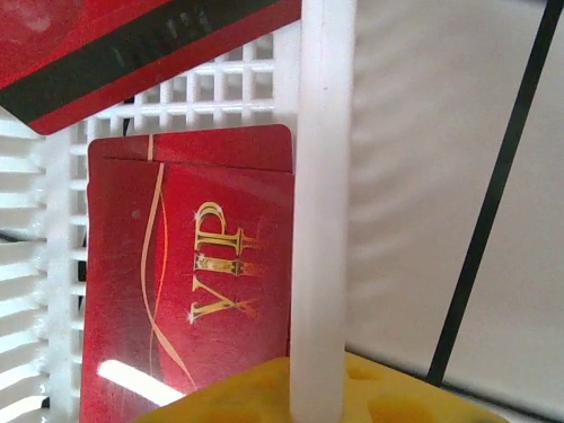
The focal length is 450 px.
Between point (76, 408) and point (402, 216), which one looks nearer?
point (402, 216)

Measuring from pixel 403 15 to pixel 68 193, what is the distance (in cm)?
11.2

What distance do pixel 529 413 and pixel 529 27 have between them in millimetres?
96

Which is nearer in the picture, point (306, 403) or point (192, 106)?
point (306, 403)

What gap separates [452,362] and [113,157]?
109 millimetres

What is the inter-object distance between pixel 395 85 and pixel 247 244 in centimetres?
5.6

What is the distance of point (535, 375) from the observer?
0.355ft

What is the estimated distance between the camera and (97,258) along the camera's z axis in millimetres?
130

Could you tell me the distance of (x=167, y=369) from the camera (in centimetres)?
12.4

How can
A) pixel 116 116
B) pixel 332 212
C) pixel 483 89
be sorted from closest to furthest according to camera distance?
pixel 332 212
pixel 483 89
pixel 116 116

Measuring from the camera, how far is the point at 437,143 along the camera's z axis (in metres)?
0.111

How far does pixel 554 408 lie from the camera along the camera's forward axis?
0.353 feet

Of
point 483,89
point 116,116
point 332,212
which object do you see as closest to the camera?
point 332,212

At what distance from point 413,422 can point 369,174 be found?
6.3 centimetres

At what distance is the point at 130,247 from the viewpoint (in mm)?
127

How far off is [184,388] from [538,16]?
133mm

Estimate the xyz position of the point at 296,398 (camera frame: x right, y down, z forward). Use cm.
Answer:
(0.2, 2.8, 6.6)

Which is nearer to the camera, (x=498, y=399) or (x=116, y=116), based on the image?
(x=498, y=399)

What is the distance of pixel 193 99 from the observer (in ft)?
0.417

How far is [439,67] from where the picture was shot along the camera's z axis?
4.37 inches

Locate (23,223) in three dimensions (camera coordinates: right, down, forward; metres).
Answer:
(-0.081, 0.004, 0.142)

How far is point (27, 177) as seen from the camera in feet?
0.465

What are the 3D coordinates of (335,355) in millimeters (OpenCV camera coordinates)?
(8, 21, 66)
